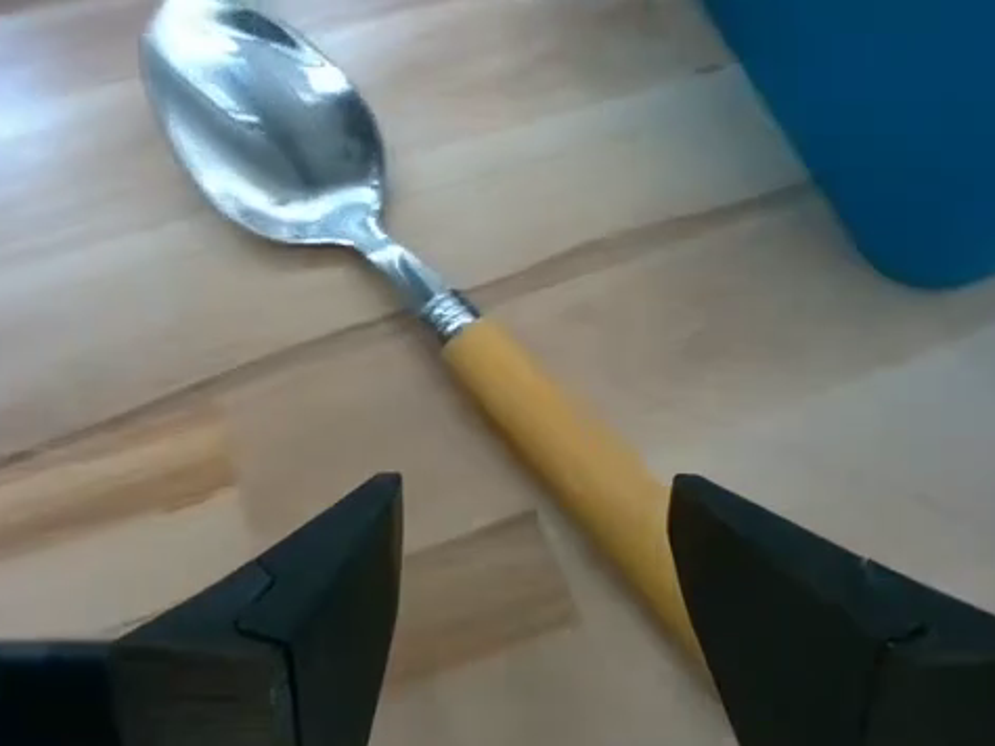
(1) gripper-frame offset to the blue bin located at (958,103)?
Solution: 78 millimeters right; 62 millimeters up; 37 millimeters forward.
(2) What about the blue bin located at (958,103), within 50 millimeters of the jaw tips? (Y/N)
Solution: N.
